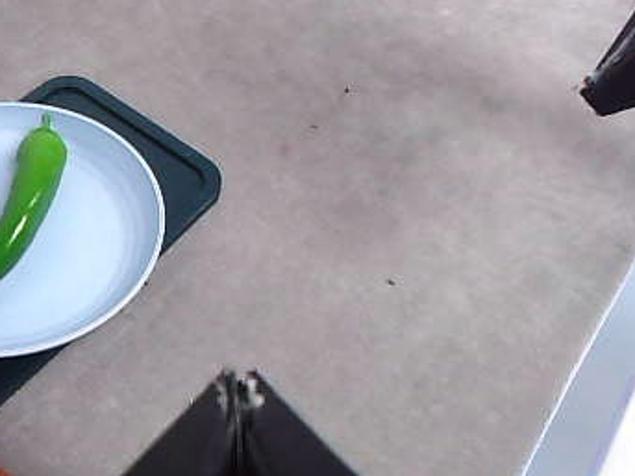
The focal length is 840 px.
Tell me the distance from the viewpoint to the table at <374, 63>. Don't guess: give can't see it if it isn't shown.
around 706 mm
